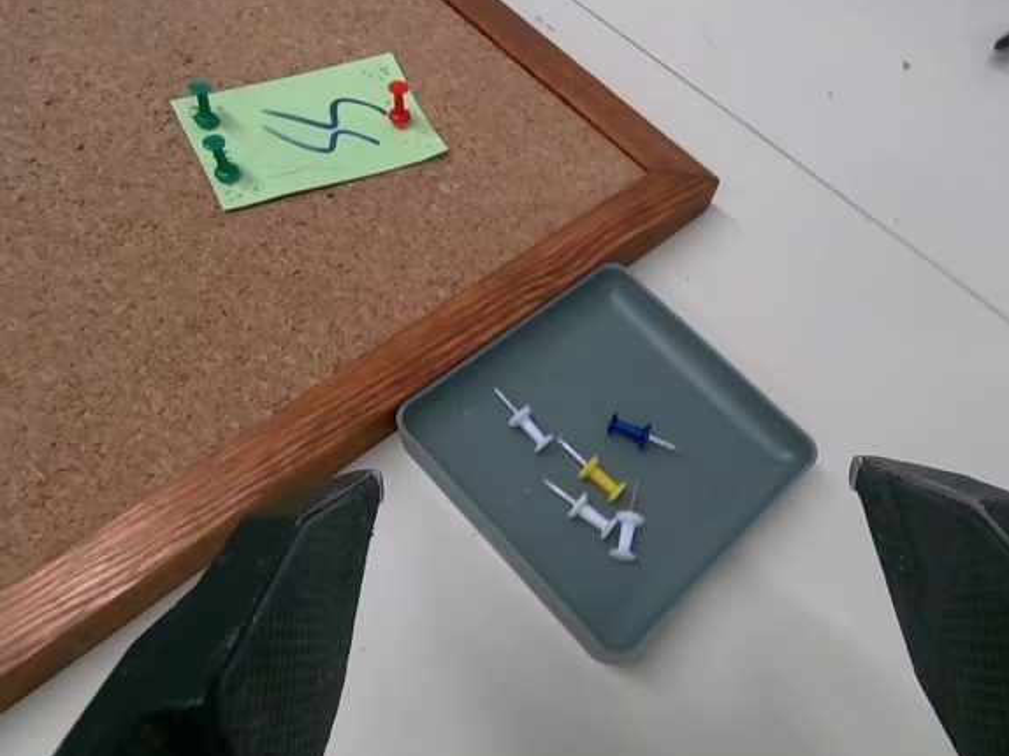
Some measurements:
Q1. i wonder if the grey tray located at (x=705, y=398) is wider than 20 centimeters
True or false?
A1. false

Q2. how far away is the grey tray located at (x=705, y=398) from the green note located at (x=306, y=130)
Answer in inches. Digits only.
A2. 6.2

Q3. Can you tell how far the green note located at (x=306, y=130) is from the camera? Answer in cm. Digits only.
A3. 22.8

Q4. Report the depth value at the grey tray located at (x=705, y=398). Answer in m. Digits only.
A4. 0.217

